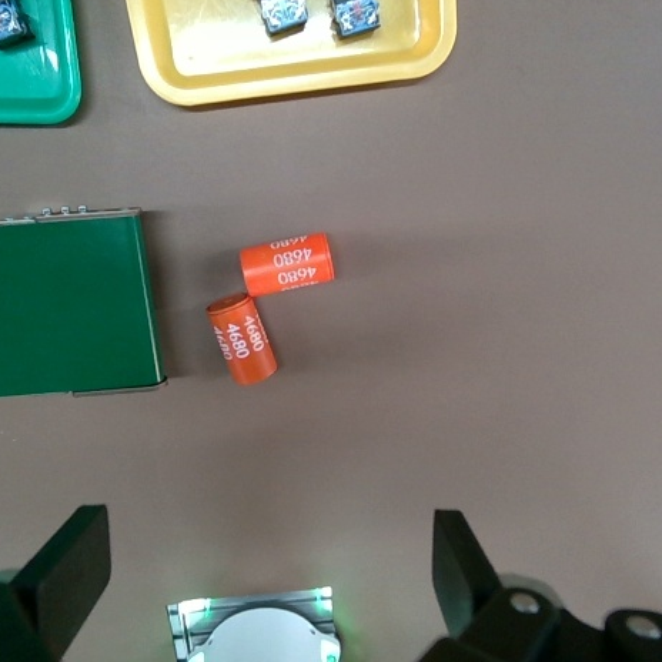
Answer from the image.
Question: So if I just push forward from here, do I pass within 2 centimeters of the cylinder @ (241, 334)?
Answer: No.

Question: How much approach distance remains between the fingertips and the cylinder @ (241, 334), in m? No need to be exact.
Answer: 0.35 meters forward.

